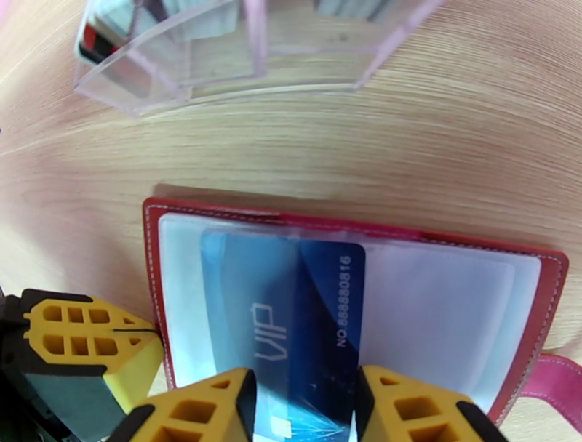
Q: To bring the blue card at [319, 306] to the dark red card holder at [219, 211], is the motion to the right or to the left in the image?
A: left
Q: Direction in the image for moving the dark red card holder at [219, 211] to the blue card at [319, 306]? Answer up or down.
A: down
